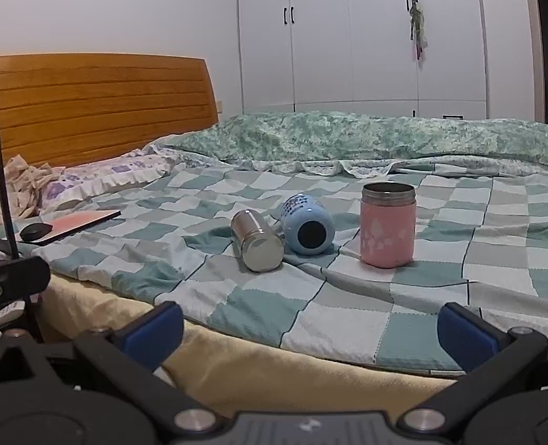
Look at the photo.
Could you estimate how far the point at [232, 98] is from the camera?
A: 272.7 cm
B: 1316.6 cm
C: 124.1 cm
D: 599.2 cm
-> A
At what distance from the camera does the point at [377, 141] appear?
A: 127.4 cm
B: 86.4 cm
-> A
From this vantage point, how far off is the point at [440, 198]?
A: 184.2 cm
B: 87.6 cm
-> B
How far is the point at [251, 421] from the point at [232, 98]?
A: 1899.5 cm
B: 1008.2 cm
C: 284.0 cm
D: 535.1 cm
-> C
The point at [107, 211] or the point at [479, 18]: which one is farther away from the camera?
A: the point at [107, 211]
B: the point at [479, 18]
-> B
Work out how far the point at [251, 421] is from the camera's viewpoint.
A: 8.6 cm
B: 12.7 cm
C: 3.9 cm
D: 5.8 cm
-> D
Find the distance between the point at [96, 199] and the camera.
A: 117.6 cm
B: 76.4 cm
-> A
